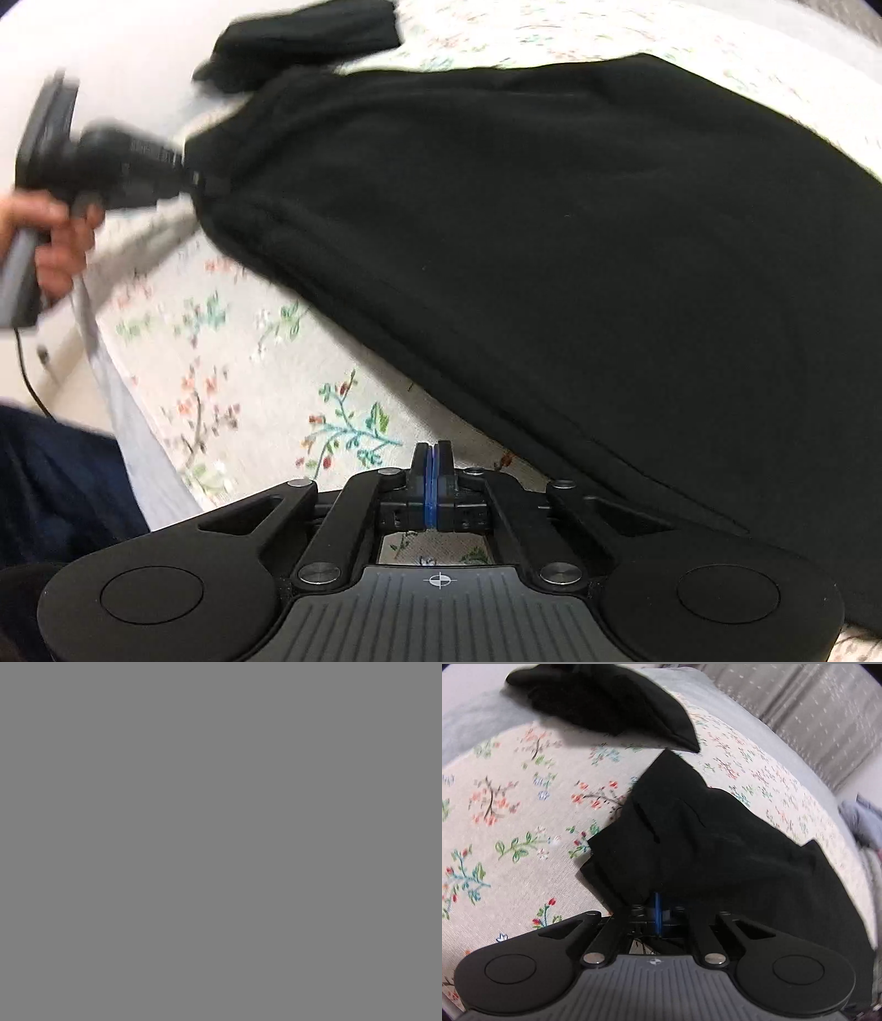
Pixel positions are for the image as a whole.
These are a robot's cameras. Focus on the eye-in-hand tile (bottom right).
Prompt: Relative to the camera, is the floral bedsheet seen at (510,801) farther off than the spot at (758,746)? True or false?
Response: False.

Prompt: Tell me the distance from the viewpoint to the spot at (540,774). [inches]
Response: Approximately 5.9 inches.

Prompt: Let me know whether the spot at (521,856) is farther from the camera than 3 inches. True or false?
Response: True.

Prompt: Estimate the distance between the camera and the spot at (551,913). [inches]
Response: It's roughly 4.3 inches from the lens.

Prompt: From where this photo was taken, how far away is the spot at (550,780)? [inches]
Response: Somewhere near 6.0 inches.

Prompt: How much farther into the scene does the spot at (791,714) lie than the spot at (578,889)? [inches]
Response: Roughly 48.4 inches.

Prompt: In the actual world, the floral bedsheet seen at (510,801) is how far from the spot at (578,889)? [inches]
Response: 3.5 inches or so.

